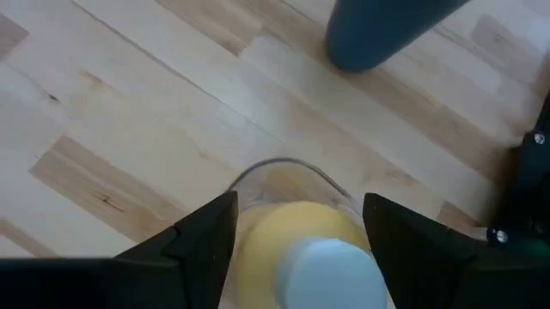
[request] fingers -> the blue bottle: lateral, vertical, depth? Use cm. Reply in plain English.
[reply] 5.9 cm right, 7.3 cm up and 11.9 cm forward in the hand's frame.
